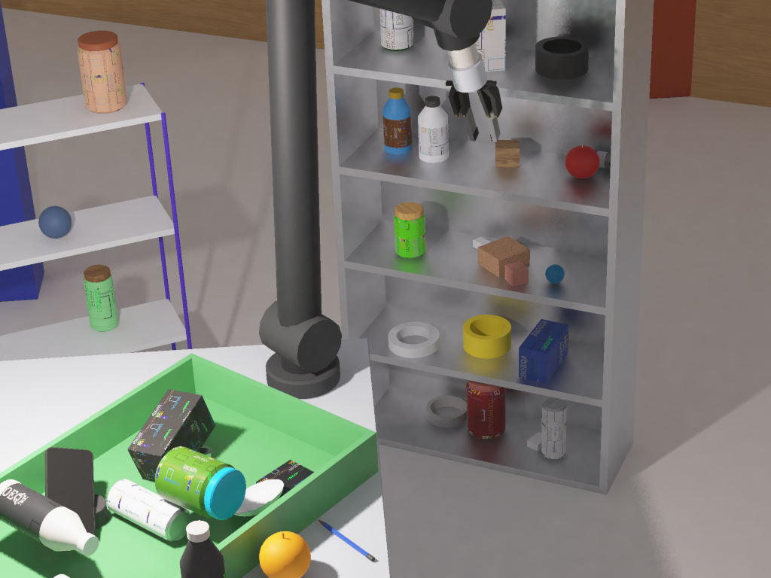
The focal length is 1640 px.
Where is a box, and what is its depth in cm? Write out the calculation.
Position in the image: (171, 430)
Endpoints: (143, 478), (200, 395)
Size in pixels = √((200 − 143)² + (478 − 395)²) = 101 px
Physical size ≈ 15.7 cm
Distance from the camera = focal length × physical size ÷ size in pixels = 1640 × 15.7 ÷ 101 = 254.9 cm
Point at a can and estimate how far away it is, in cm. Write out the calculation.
Position in the image: (148, 510)
Endpoints: (141, 525), (156, 494)
Size in pixels = √((156 − 141)² + (525 − 494)²) = 34 px
Physical size ≈ 5.1 cm
Distance from the camera = focal length × physical size ÷ size in pixels = 1640 × 5.1 ÷ 34 = 246.0 cm
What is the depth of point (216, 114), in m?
5.342
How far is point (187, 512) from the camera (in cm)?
244.6
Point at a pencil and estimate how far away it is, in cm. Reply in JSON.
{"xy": [348, 541], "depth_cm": 243.2}
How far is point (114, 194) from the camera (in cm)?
486.2
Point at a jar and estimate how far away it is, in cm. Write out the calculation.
Position in the image: (200, 483)
Endpoints: (158, 465), (242, 501)
Size in pixels = √((242 − 158)² + (501 − 465)²) = 91 px
Physical size ≈ 13.6 cm
Distance from the camera = focal length × physical size ÷ size in pixels = 1640 × 13.6 ÷ 91 = 245.1 cm
